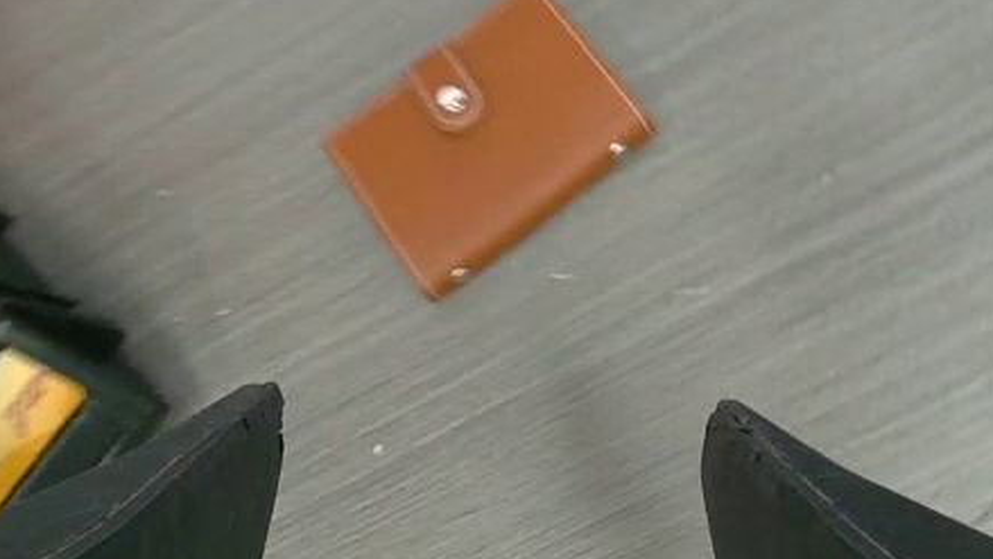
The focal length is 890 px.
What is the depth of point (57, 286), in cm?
38.8
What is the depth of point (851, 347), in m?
0.293
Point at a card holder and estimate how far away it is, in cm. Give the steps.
Position in the image: (507, 118)
Edge pixels: (373, 223), (593, 53)
Span in pixels = sqrt((593 - 373)^2 + (223 - 53)^2) = 278 px
True span ≈ 10.2 cm
Depth = focal length * true span / span in pixels = 890 * 10.2 / 278 = 32.7 cm
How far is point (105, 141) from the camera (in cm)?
39.5
